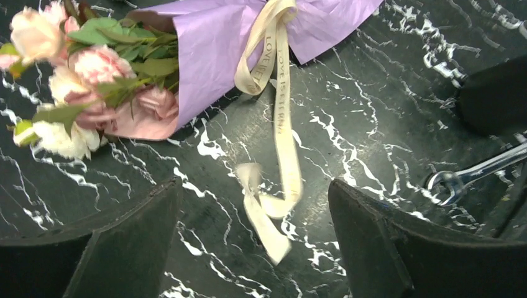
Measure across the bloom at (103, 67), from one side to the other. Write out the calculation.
True span: about 3.6 cm
Edge pixels: (99, 45), (106, 81)
Apparent span = sqrt((106 - 99)^2 + (81 - 45)^2) = 37 px
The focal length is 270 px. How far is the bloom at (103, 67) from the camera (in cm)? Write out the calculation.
Depth = focal length * true span / apparent span = 270 * 3.6 / 37 = 26.3 cm
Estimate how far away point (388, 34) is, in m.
0.39
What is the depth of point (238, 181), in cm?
35.3
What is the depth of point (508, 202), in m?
0.38
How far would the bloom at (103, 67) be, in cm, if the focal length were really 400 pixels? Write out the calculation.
Depth = focal length * true span / apparent span = 400 * 3.6 / 37 = 38.9 cm
